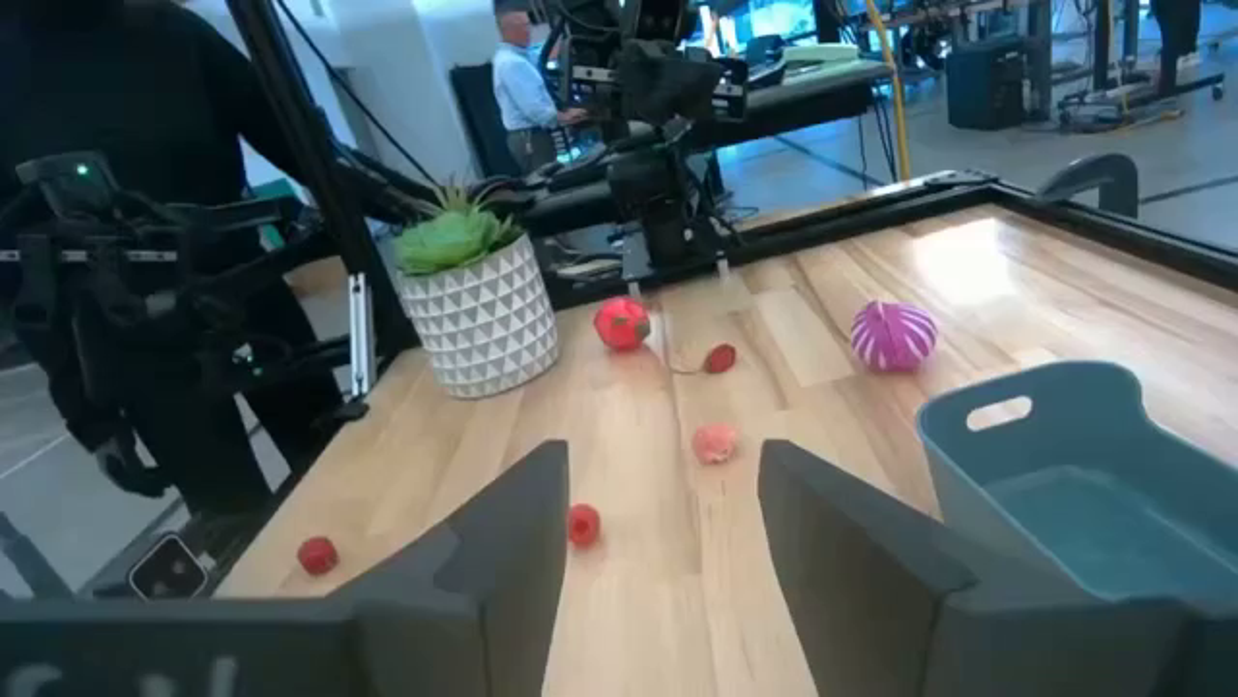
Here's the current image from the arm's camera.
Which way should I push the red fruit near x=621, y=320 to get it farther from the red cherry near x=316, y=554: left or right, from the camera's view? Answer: right
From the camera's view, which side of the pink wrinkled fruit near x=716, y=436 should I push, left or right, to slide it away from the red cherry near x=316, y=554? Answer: left
